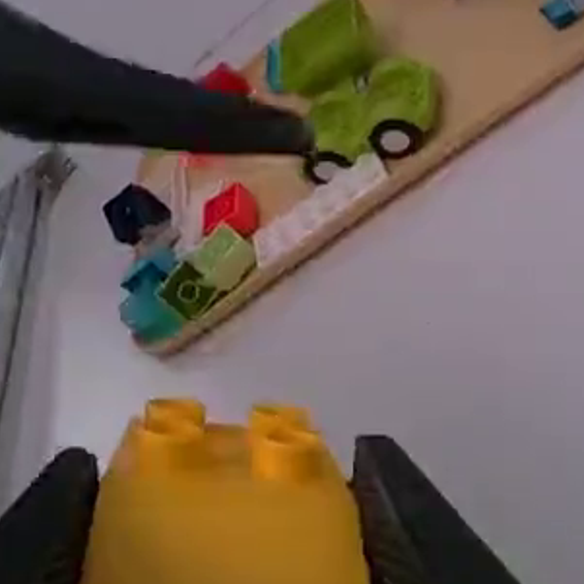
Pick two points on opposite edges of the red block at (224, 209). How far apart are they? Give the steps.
Physical size ≈ 3.7 cm
Edge pixels: (204, 209), (257, 209)
Apparent size = 257 - 204 = 53 px
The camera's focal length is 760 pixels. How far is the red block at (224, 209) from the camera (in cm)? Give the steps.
Depth = focal length × physical size / apparent size = 760 × 3.7 / 53 = 53.1 cm
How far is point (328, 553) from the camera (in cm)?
8.1
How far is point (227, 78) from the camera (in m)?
0.64
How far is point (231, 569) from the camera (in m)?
0.08
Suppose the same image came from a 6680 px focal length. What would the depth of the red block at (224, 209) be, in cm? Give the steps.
Depth = focal length × physical size / apparent size = 6680 × 3.7 / 53 = 466.3 cm
